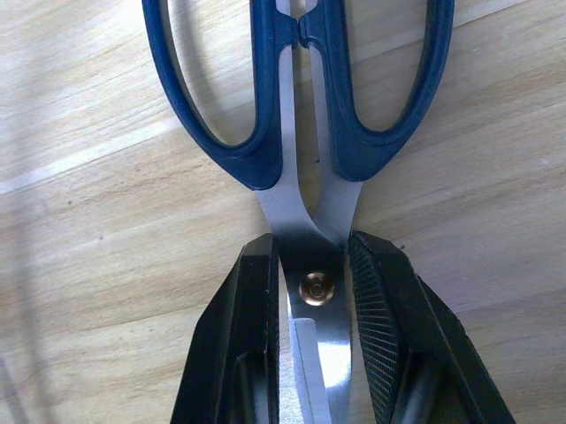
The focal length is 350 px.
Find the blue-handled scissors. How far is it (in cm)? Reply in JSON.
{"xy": [355, 152], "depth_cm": 8.7}
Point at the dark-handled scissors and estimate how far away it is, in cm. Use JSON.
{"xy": [313, 246], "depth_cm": 9.5}
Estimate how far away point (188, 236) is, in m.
0.11
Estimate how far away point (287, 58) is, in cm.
8.8
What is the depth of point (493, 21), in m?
0.09
